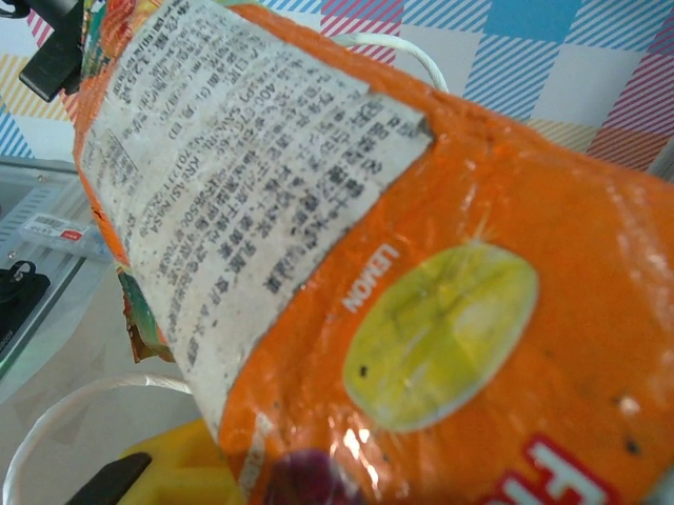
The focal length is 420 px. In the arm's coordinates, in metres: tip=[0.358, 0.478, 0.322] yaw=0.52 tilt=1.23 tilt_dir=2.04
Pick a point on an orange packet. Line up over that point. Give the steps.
Orange packet: pixel (506, 211)
Where the gripper would land: (338, 409)
Error right in the picture ≈ 0.013 m
Error up in the picture ≈ 0.000 m
Picture right, in the arm's axes = (cos(yaw), sin(yaw)) = (cos(0.52), sin(0.52)) = (0.868, 0.497)
Picture up, in the arm's axes = (-sin(yaw), cos(yaw)) = (-0.497, 0.868)
Move = error right × picture right + error up × picture up = 0.013 × (0.868, 0.497) + 0.000 × (-0.497, 0.868) = (0.011, 0.006) m
New position = tip + move = (0.358, 0.478) + (0.011, 0.006) = (0.369, 0.484) m
Distance to move = √(0.011² + 0.006²) = 0.013 m
Lined up already (within 0.02 m)? 0.013 < 0.02, so yes
